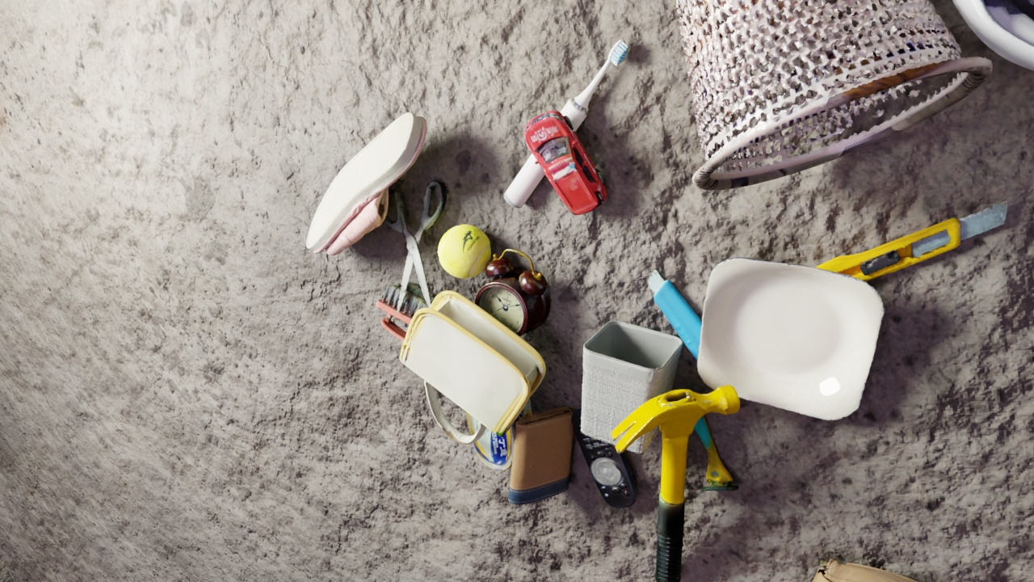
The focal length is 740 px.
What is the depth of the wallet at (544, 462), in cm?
92.3
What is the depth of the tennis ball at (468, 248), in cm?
90.4
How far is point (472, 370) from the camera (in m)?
0.871
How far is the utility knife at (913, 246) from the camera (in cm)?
68.7
